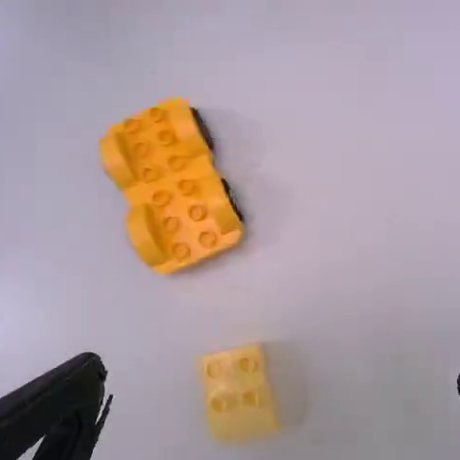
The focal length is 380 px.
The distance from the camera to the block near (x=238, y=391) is 18.8 cm.
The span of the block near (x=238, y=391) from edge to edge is 3.4 cm.
